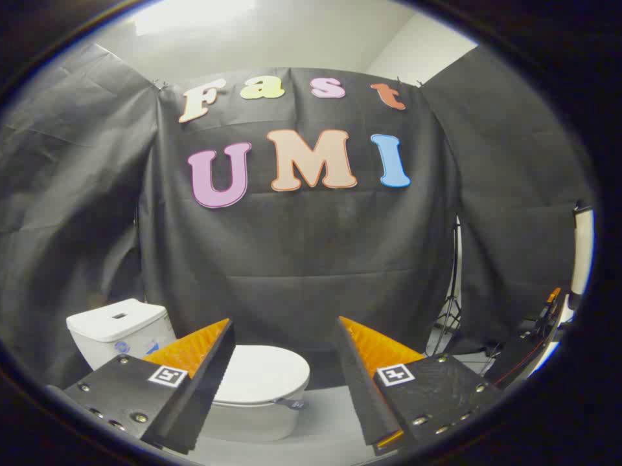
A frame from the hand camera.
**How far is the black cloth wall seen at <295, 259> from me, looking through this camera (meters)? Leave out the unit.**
0.817

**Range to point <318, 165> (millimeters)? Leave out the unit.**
839

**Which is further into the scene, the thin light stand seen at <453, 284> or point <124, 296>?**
thin light stand seen at <453, 284>

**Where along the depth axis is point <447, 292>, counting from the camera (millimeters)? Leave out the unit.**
877

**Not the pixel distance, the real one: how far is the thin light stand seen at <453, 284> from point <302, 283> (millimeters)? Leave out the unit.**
756

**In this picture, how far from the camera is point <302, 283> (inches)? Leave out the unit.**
31.7

